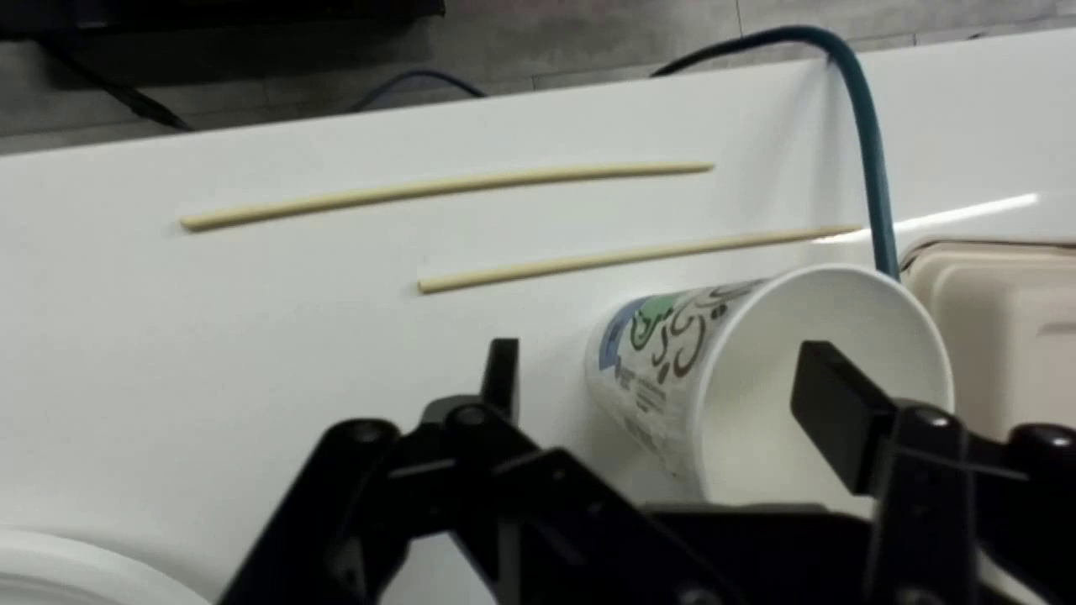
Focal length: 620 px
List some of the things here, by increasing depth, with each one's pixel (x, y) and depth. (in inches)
- white paper cup: [703, 378]; 6.2 in
- white plate: [36, 568]; 7.8 in

